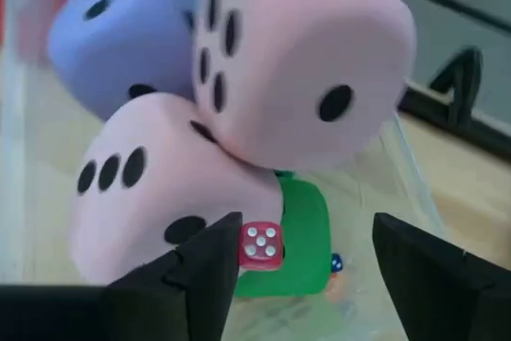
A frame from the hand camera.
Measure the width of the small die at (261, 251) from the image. 1.3 cm
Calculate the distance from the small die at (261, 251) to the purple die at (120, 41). 13.1 cm
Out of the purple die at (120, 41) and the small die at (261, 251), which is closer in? the small die
